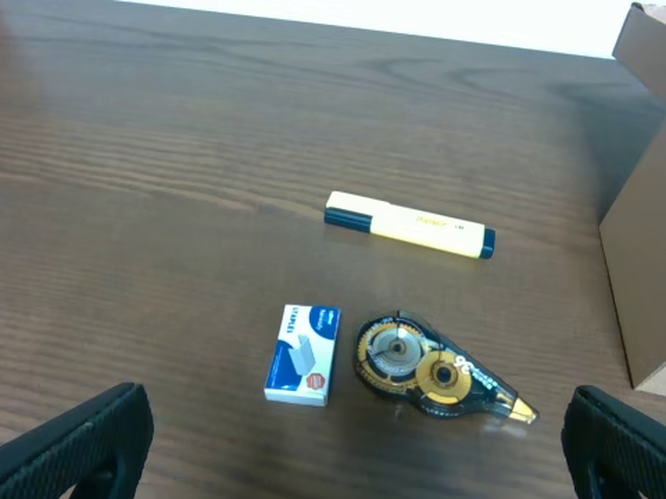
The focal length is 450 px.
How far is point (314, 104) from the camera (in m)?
0.42
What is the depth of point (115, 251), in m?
0.29
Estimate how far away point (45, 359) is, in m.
0.23
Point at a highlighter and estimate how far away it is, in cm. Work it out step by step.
Position in the image: (361, 214)
Edges: (326, 204), (494, 245)
Span in the image = sqrt((494 - 326)^2 + (245 - 204)^2) = 173 px
Physical span ≈ 11.7 cm
Depth = focal length * physical span / span in the image = 450 * 11.7 / 173 = 30.4 cm
